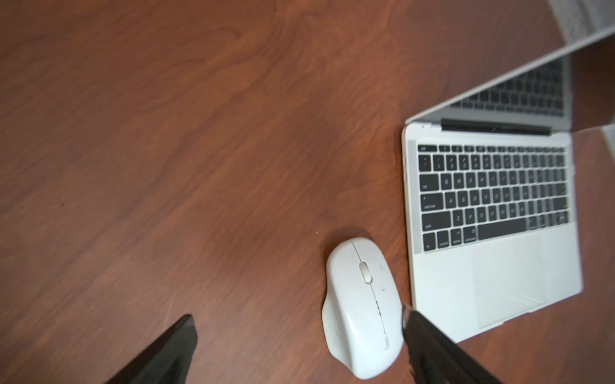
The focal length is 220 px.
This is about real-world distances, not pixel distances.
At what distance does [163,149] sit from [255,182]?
0.07m

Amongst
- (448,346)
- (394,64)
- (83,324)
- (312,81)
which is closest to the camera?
(448,346)

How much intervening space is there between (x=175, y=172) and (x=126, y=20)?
0.325ft

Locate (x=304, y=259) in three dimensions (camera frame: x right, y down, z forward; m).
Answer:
(0.001, 0.048, 0.182)

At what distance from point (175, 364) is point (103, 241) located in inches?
4.17

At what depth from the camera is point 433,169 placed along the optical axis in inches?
8.69

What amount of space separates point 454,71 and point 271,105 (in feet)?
0.72

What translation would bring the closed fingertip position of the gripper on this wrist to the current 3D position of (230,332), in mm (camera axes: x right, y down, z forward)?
(-54, 44, 66)

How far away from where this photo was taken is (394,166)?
214mm

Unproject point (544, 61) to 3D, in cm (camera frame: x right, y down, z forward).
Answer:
(13.1, -6.9, 11.7)

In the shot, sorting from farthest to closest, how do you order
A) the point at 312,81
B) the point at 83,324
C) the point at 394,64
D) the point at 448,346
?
the point at 394,64
the point at 312,81
the point at 83,324
the point at 448,346

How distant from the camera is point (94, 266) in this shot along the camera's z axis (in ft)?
0.45

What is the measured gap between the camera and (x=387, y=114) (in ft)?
0.70

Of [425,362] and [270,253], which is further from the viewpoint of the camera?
[270,253]

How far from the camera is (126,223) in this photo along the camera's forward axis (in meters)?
0.14

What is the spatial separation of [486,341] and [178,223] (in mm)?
348

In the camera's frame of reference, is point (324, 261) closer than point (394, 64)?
Yes

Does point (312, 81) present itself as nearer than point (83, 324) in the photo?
No

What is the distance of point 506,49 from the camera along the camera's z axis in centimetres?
27.8

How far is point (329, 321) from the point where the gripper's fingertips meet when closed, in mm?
99

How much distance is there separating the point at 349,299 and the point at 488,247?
19.7 cm

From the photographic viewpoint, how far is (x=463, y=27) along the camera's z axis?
0.25 m

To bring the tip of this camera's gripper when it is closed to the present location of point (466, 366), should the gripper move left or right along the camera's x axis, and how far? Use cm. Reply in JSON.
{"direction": "right", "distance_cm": 4.8}

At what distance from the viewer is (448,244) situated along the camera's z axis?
0.741 ft

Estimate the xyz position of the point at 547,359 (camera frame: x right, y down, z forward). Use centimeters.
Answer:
(33.1, 20.5, 29.0)

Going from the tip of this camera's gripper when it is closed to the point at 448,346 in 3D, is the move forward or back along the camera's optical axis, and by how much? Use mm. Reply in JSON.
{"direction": "back", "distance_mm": 24}

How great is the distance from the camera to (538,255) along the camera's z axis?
0.28 metres
